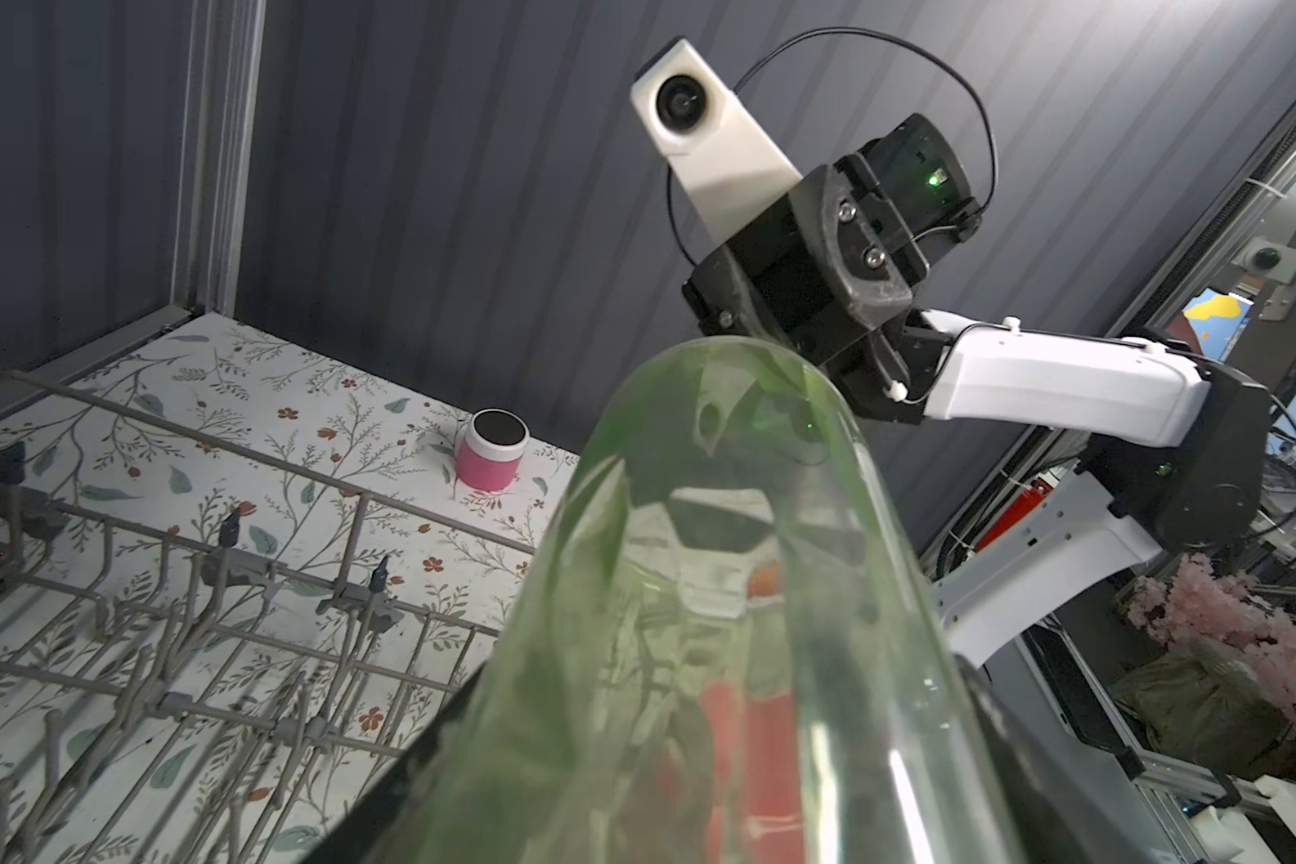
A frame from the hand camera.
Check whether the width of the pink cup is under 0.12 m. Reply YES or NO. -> YES
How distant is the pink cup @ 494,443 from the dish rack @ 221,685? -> ~0.256 m
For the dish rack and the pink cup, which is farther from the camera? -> the pink cup
